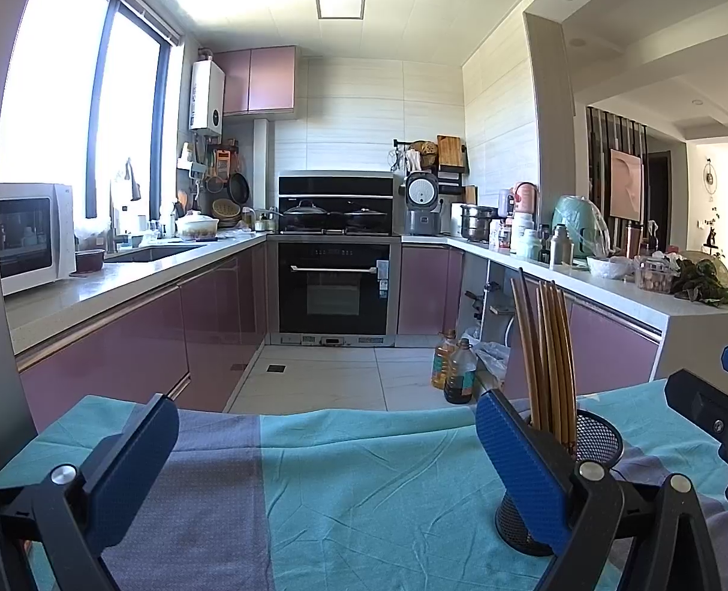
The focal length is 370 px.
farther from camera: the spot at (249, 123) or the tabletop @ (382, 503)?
The spot at (249, 123).

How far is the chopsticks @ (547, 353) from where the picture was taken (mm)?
282mm.

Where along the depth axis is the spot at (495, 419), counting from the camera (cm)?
10cm.

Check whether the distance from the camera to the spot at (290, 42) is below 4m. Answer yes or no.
Yes.

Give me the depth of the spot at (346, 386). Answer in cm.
196cm.

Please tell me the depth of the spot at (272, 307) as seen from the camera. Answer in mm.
2420mm.

